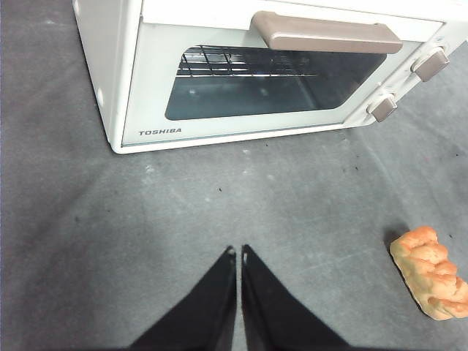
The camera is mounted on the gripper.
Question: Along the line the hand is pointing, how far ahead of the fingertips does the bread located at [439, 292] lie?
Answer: 17.5 centimetres.

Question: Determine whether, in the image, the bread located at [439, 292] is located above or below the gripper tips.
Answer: Below.

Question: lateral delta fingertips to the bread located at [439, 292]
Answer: 21.4 centimetres to the right.

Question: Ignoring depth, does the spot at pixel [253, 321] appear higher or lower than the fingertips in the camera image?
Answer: Lower.

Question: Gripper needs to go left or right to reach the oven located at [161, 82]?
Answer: Left.

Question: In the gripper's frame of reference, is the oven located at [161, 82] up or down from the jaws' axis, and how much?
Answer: 5.0 centimetres up.

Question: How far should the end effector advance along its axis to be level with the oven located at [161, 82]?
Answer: 14.7 centimetres.

